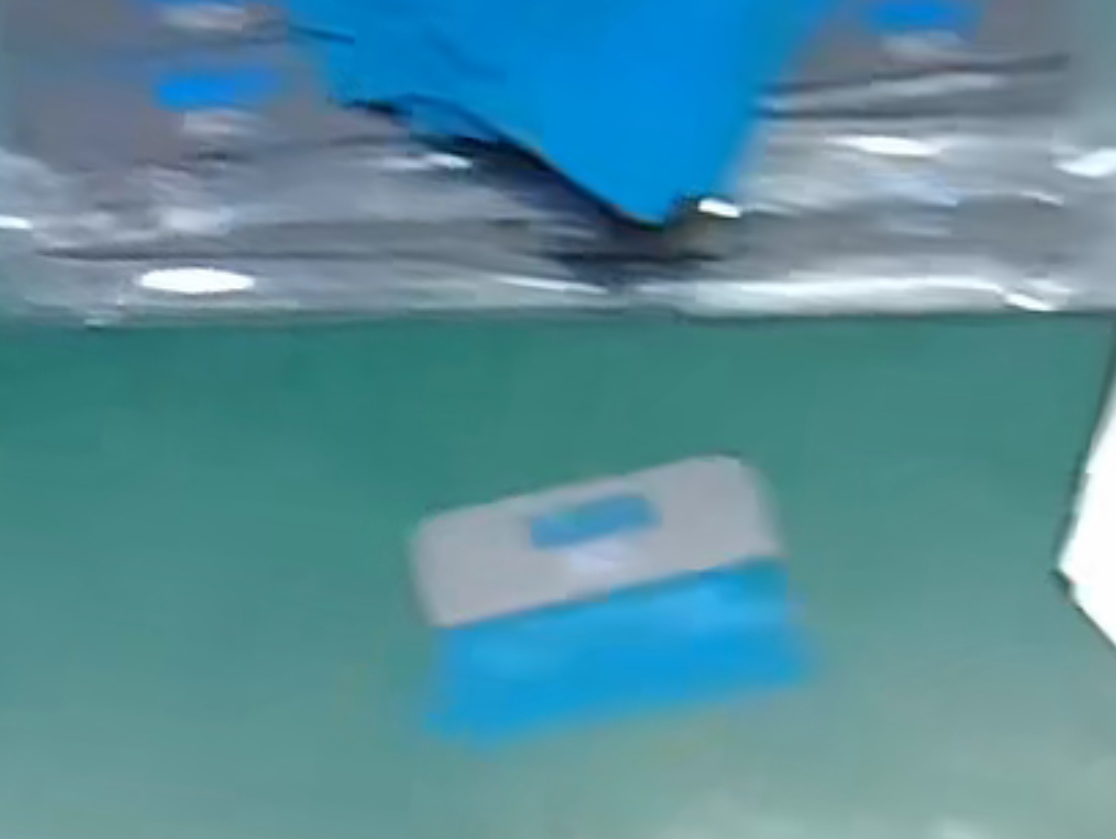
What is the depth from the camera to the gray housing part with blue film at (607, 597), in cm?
33.4
